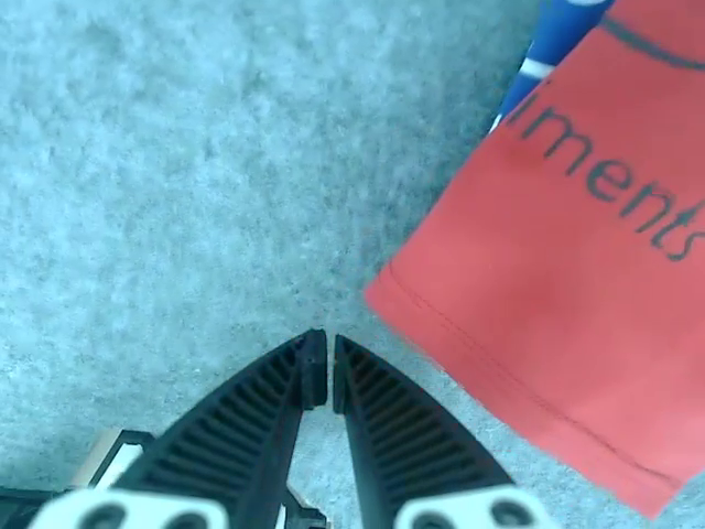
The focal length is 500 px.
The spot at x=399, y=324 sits 7.0 inches from the camera.
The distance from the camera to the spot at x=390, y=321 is 7.1 inches.
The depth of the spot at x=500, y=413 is 6.9 inches.
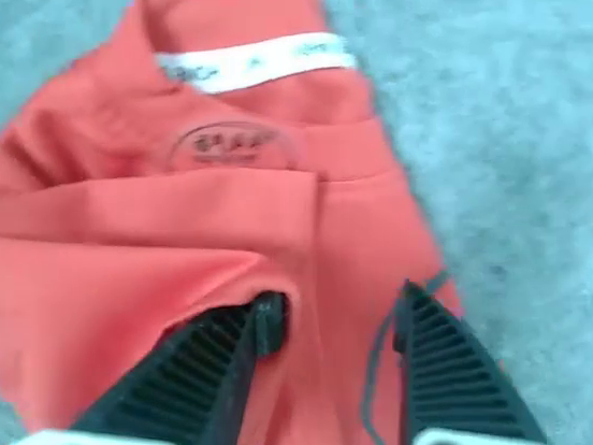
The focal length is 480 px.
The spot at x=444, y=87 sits 6.1 inches from the camera.
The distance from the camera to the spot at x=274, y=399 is 5.6 inches.
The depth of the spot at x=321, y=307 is 5.5 inches.
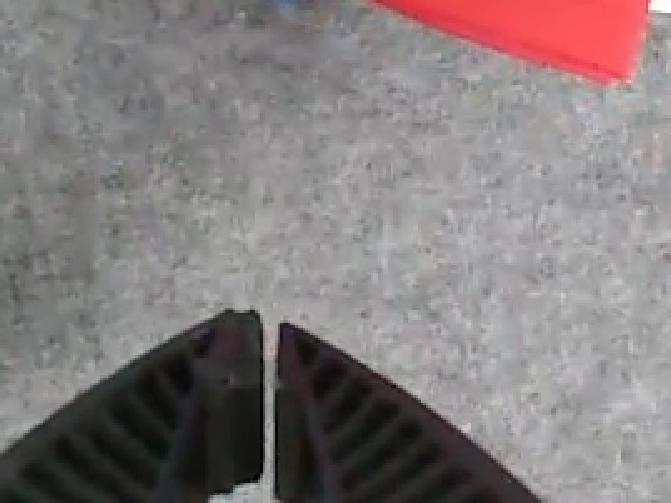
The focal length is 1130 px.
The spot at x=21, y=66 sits 9.4 inches from the camera.
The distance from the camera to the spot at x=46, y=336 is 10.1 inches.
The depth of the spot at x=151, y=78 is 9.7 inches.
